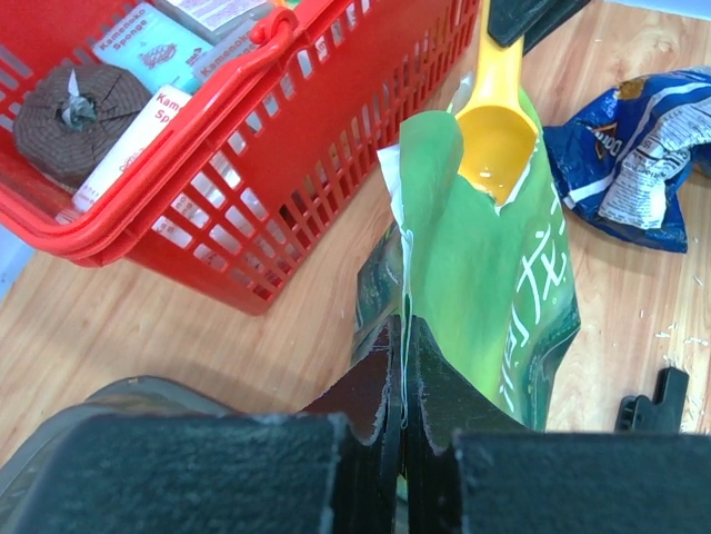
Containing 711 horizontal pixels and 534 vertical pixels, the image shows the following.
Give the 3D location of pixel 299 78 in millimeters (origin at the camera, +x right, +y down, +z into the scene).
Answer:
(-33, -112, 293)

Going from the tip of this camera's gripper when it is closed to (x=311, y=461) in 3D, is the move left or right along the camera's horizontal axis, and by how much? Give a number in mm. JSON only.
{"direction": "left", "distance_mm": 18}

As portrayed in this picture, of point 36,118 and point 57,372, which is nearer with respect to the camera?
point 36,118

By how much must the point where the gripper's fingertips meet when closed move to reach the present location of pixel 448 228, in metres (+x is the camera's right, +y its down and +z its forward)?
(0.018, -0.033, 0.022)

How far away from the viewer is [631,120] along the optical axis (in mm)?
393

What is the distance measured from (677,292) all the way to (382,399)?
0.412 metres

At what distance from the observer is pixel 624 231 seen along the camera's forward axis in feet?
1.232

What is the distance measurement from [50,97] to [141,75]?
74mm

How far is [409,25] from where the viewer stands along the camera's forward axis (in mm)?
367

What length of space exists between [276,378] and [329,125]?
0.219 m

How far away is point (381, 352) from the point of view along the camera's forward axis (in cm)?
11.1

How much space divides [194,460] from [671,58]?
2.039 ft

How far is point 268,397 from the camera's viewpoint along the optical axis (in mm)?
423

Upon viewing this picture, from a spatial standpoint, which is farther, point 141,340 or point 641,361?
point 141,340

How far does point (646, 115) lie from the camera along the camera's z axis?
374mm

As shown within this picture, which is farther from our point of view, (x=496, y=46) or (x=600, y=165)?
(x=600, y=165)

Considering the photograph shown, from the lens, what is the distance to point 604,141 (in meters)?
0.422

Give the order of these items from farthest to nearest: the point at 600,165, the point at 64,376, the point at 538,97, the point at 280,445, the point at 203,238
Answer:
the point at 538,97
the point at 64,376
the point at 600,165
the point at 203,238
the point at 280,445

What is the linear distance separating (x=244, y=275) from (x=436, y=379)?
1.019 ft

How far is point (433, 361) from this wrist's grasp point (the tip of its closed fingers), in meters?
0.043

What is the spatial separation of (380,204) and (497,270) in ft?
0.959

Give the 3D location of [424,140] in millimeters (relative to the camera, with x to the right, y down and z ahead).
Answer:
(24, -43, 162)

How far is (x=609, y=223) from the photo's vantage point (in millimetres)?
380

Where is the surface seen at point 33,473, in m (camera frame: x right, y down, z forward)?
(-0.203, 0.131, 0.325)

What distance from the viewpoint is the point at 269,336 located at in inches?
17.49

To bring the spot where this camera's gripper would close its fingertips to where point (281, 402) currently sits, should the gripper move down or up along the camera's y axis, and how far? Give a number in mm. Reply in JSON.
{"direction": "down", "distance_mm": 97}

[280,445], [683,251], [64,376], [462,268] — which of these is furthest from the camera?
[64,376]
